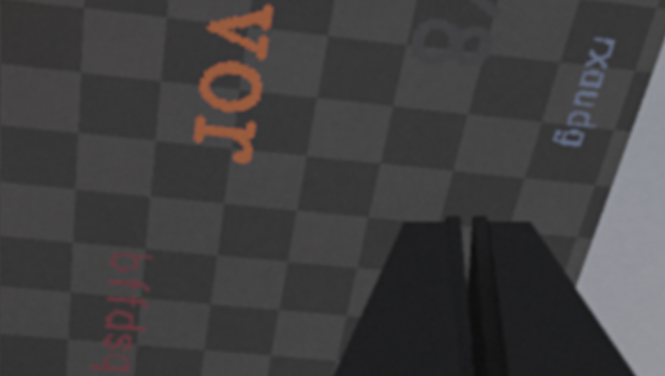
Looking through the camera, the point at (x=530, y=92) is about 10.6 inches away.
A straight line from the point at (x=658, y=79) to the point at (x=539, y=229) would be 1.7 inches long.
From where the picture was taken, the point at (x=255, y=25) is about 10.1 inches away.
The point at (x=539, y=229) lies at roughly 11.6 inches from the camera.
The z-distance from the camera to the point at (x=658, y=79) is 10.5 inches.
